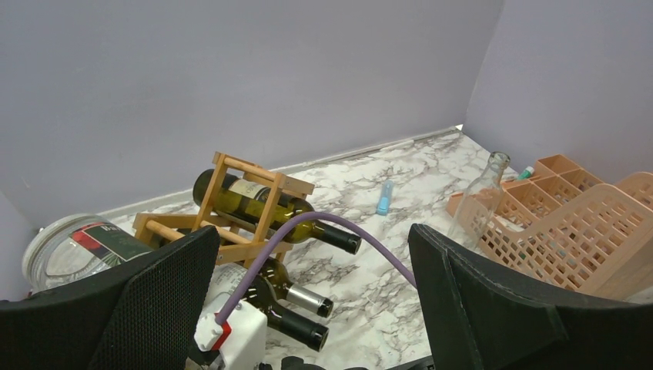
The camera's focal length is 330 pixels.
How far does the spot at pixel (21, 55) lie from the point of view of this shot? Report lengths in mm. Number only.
527

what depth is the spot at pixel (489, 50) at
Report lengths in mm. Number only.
953

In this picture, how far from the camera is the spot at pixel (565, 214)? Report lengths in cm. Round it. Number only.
51

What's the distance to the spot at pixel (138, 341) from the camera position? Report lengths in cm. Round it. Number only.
9

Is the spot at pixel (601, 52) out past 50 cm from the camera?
yes

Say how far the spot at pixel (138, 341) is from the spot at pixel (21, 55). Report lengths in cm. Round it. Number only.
67

